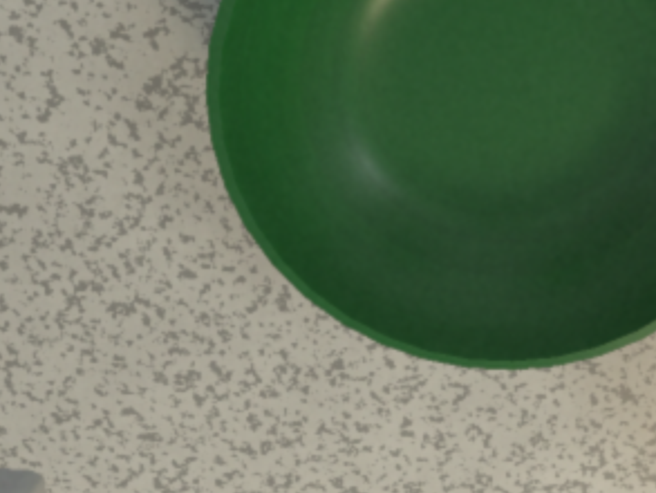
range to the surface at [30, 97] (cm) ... 25.2
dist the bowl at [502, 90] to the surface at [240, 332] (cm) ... 11.7
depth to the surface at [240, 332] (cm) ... 27.9
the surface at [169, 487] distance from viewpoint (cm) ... 32.0
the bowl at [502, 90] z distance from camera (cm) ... 21.7
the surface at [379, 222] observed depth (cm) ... 23.3
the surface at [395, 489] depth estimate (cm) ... 30.1
